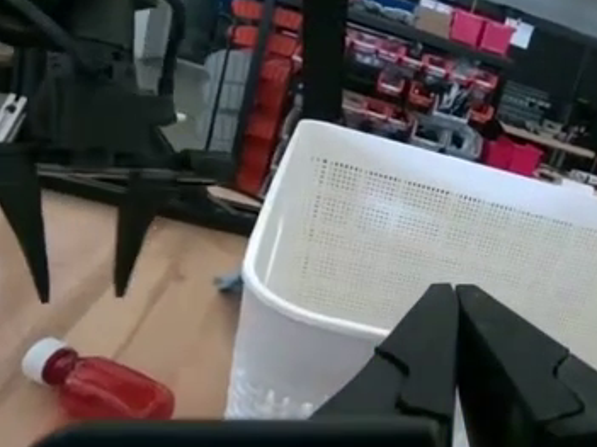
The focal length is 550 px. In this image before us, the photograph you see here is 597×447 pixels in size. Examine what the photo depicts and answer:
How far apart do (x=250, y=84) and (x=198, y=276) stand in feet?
6.82

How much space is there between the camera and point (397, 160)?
0.40 m

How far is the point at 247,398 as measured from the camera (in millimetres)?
156

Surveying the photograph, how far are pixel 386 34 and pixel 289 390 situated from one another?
2301mm

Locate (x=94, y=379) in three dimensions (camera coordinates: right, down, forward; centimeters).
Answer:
(-13.1, 10.3, 39.2)

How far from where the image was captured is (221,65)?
102.88 inches

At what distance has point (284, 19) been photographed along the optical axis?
246.4 centimetres

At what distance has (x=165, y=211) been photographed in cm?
74.3

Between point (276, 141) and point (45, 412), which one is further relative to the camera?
point (276, 141)

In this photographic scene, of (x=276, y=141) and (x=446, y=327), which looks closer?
(x=446, y=327)

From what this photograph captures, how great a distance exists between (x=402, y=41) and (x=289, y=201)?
203.6 cm

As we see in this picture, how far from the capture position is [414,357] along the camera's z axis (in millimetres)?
71

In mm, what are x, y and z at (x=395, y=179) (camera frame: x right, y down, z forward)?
(72, -33, 402)

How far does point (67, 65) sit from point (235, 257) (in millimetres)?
369

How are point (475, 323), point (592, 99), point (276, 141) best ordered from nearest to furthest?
point (475, 323), point (276, 141), point (592, 99)

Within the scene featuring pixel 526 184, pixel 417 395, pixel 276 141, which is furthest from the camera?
pixel 276 141

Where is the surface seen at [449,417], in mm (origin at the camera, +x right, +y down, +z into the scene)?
(17, 21, 59)

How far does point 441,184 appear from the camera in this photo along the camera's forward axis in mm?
401

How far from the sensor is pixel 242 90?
2.60 metres

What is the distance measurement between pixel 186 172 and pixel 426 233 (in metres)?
0.18

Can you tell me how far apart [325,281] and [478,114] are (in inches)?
81.55

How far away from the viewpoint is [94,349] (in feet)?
1.53

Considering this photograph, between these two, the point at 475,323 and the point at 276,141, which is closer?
the point at 475,323
